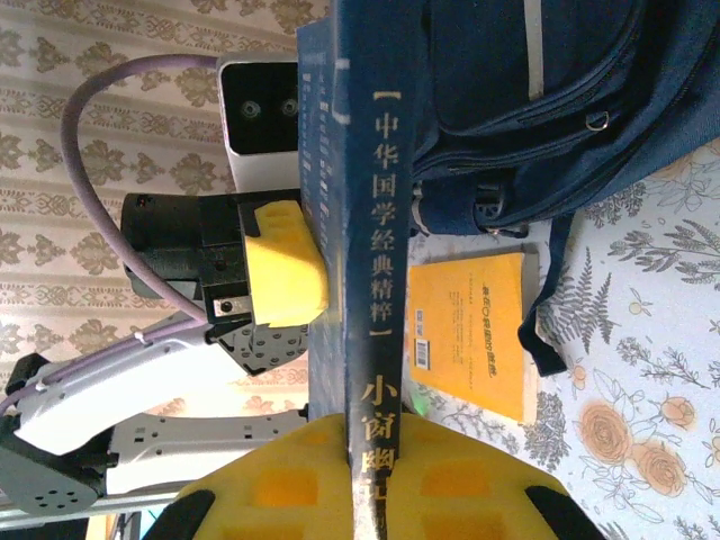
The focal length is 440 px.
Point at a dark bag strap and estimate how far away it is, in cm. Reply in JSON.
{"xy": [545, 356], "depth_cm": 34.2}
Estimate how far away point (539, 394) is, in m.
0.36
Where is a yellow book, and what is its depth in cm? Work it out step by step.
Pixel: (473, 332)
Opposite edges: (471, 402), (472, 256)
Size in the image = √((472 - 471)² + (402 - 256)²) = 146 px
True size ≈ 14.3 cm
Depth = focal length · true size / size in the image = 440 · 14.3 / 146 = 43.1 cm
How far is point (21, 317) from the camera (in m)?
0.67
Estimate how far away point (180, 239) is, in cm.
27.2
